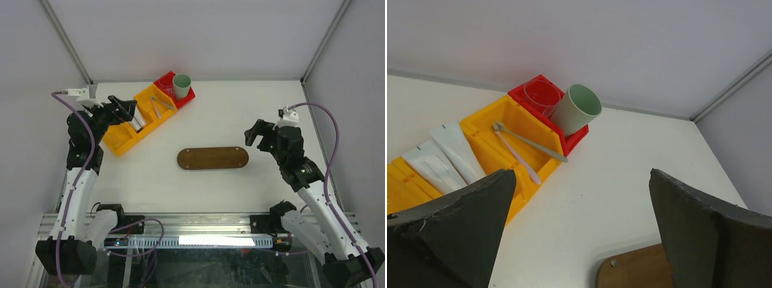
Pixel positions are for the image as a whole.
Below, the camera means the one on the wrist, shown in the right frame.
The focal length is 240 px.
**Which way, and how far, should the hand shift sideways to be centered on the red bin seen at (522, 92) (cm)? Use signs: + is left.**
12.7

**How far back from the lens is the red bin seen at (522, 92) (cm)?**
50.7

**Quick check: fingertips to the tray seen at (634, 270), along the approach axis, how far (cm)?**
2.1

